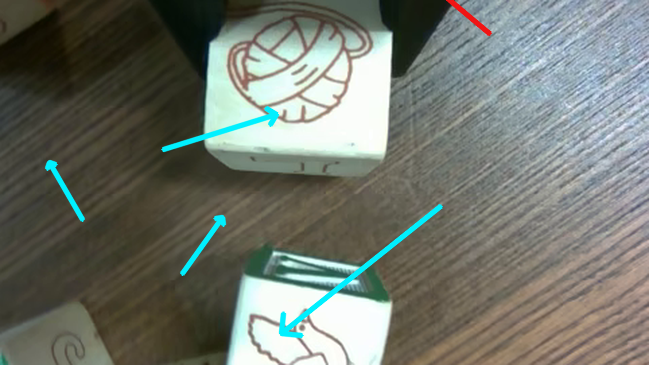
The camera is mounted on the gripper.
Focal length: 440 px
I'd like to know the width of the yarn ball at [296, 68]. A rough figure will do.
20 mm
